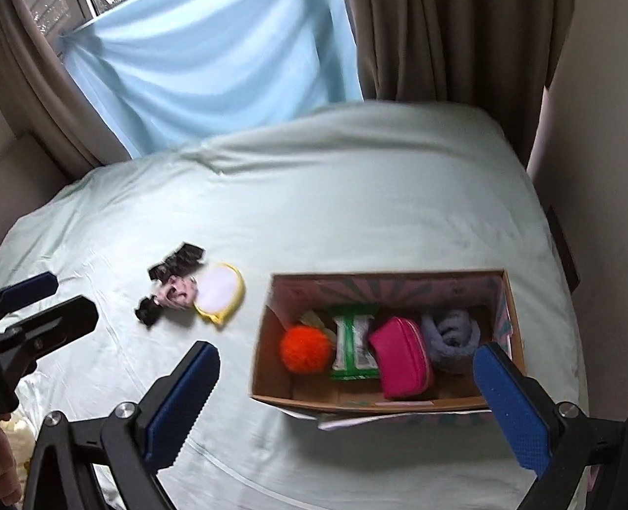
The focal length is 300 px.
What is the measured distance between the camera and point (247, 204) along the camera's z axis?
667 mm

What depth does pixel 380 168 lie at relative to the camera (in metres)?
0.617

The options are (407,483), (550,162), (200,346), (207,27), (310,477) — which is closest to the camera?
(200,346)

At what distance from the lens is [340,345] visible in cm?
39.0

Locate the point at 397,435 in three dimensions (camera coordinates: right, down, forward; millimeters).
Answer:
(104, 236, 331)

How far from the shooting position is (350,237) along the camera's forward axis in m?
0.540

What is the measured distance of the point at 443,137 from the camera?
23.80 inches

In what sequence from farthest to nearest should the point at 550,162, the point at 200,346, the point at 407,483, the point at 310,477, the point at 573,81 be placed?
the point at 550,162
the point at 573,81
the point at 310,477
the point at 407,483
the point at 200,346

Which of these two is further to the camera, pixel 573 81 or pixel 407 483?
pixel 573 81

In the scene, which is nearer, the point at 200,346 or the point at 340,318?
the point at 200,346

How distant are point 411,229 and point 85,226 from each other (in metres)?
1.080

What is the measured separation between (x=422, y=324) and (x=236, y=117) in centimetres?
106.4

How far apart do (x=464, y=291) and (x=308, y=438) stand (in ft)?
0.963

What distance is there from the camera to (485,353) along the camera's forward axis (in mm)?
95

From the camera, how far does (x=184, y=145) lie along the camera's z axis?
3.002 ft

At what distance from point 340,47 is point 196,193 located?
2.134 ft

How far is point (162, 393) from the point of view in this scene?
79 millimetres

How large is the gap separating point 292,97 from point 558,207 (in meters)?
0.948

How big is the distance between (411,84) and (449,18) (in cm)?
22.7

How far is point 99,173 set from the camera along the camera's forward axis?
1.049m

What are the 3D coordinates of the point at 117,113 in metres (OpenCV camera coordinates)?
(-0.942, -0.656, 1.078)

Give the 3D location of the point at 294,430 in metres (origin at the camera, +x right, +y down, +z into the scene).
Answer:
(-0.033, 0.247, 0.375)

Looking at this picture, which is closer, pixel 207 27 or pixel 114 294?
pixel 114 294
